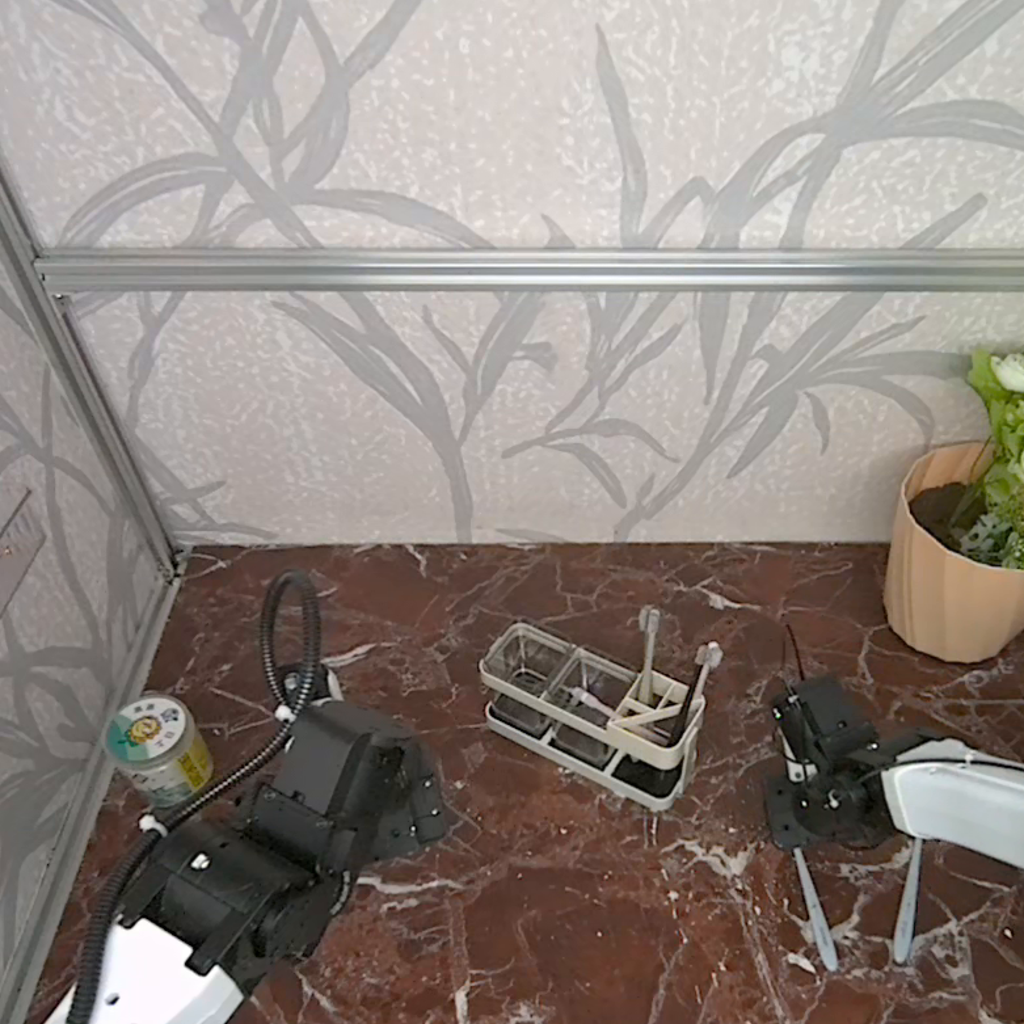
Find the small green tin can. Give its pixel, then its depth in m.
(155, 744), 0.951 m
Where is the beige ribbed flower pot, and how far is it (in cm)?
(945, 599), 102.5 cm
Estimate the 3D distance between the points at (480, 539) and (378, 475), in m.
0.157
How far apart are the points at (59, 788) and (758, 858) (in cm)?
74.8
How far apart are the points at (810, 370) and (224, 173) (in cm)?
63.4
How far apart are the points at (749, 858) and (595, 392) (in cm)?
54.1
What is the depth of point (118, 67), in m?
0.835
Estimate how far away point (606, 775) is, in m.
1.006
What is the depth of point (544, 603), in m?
1.188
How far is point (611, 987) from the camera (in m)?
0.879
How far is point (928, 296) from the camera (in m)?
1.015
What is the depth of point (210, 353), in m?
1.052
